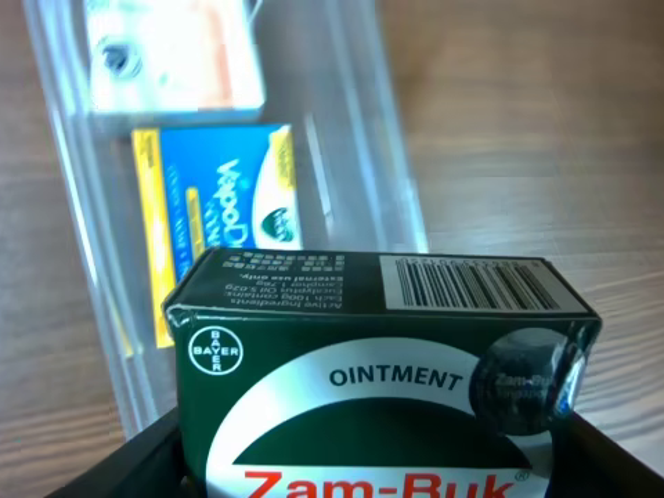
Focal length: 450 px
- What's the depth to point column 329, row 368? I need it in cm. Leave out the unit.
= 6.3
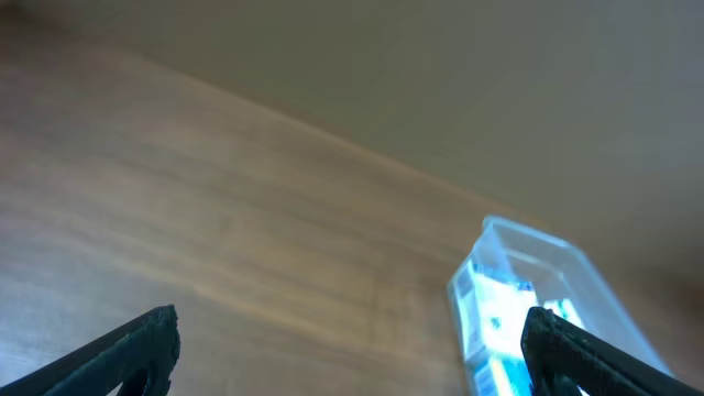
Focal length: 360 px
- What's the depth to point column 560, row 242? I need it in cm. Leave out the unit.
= 39.2
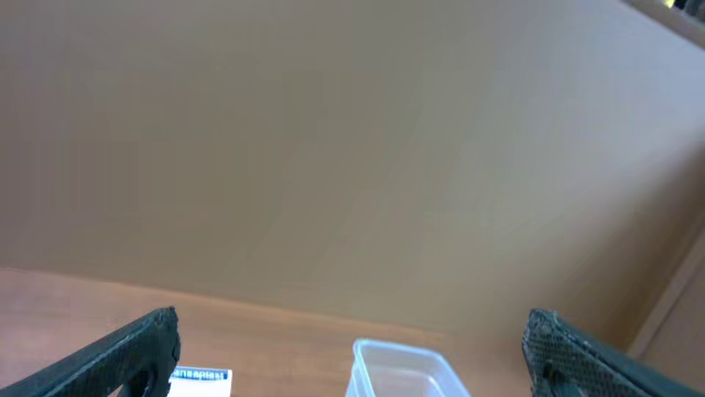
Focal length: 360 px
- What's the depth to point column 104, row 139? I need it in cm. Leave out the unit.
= 52.6
